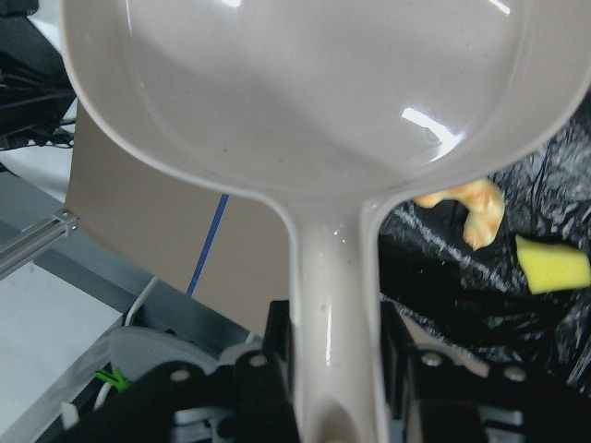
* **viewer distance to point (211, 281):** 0.67 m
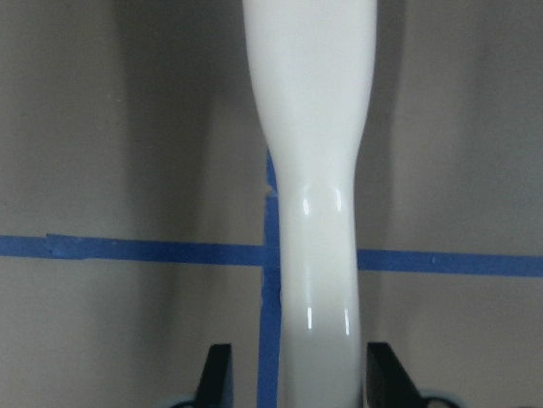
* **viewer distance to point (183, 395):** 0.22 m
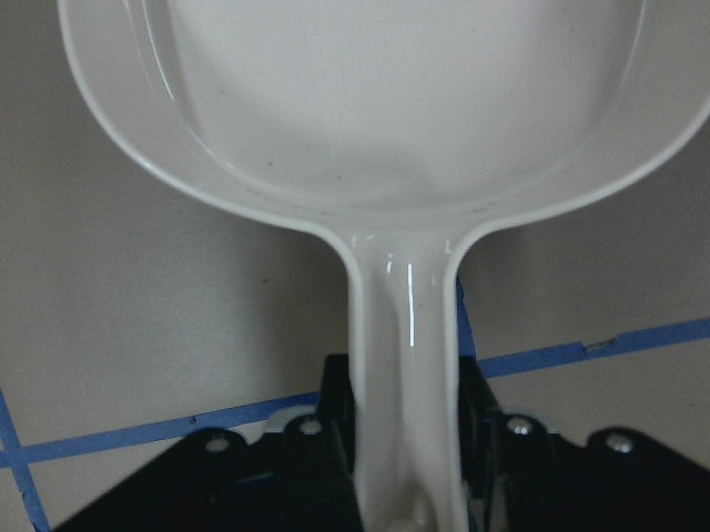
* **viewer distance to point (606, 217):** 0.24 m
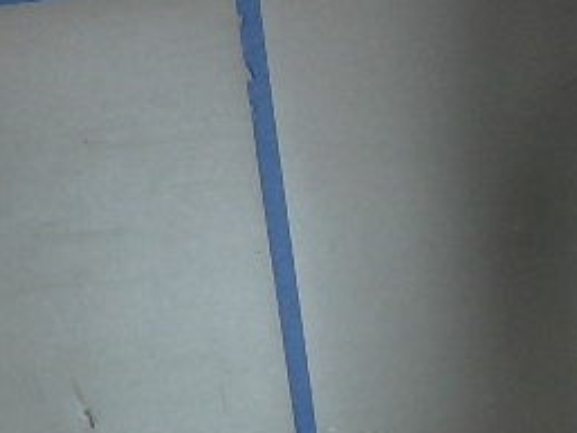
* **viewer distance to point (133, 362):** 0.49 m
